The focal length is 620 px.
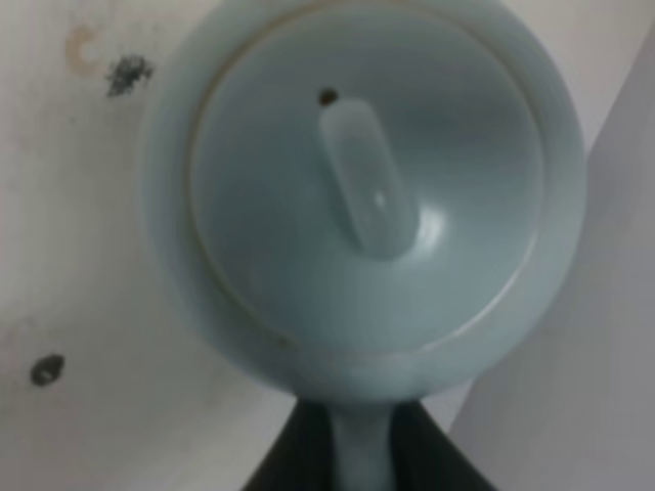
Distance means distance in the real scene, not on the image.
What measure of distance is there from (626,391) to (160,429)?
0.850 ft

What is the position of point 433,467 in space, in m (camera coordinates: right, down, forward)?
(0.014, 0.031, 0.088)

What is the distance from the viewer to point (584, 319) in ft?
1.212

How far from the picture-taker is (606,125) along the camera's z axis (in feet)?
1.181

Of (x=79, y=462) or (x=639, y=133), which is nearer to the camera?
(x=79, y=462)

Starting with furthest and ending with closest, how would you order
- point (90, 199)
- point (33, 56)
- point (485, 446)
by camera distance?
point (485, 446) > point (90, 199) > point (33, 56)

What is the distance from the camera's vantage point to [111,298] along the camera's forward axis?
0.184 meters

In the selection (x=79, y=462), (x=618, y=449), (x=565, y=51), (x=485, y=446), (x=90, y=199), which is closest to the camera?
(x=90, y=199)

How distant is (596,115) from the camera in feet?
1.075

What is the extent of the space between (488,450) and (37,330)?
30.9 centimetres

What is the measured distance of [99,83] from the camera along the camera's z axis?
5.99 inches

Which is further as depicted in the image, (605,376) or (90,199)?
(605,376)

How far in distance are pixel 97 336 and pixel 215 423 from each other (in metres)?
0.074

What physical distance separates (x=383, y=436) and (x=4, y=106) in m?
0.109

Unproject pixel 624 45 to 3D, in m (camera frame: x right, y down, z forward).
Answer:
(0.147, -0.101, 0.314)

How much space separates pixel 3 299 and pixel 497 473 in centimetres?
32.9

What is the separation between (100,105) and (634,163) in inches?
12.15

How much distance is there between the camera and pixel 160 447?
8.97 inches

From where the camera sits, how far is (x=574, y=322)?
0.373 metres

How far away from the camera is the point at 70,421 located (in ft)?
0.640

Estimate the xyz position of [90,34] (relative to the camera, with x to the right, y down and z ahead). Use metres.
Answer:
(-0.055, -0.049, 0.146)

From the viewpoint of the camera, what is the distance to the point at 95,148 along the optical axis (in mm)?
159

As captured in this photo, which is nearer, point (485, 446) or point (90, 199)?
point (90, 199)
